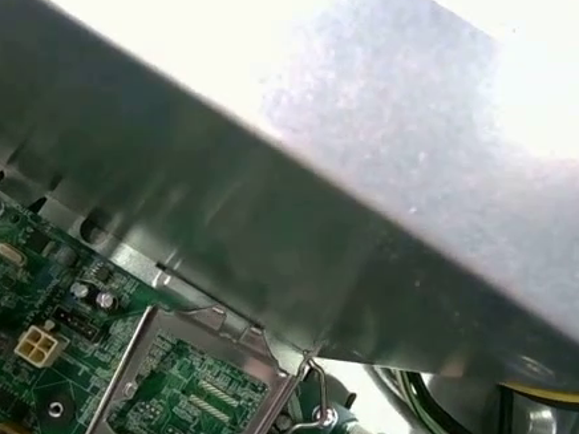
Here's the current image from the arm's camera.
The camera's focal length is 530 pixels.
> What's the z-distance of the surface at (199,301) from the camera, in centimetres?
18.1 cm
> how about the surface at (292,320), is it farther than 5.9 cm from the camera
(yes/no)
yes
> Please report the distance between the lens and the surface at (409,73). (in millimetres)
46 mm
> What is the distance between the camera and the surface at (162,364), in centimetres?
17.0 cm
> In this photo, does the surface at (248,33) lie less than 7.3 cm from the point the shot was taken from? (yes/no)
yes
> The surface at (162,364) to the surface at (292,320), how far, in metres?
0.066 m
